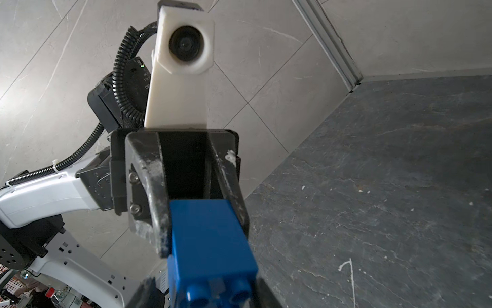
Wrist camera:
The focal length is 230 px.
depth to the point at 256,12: 26 inches
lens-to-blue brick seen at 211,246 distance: 3 inches
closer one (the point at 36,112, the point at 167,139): The point at 167,139
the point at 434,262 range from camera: 13 inches
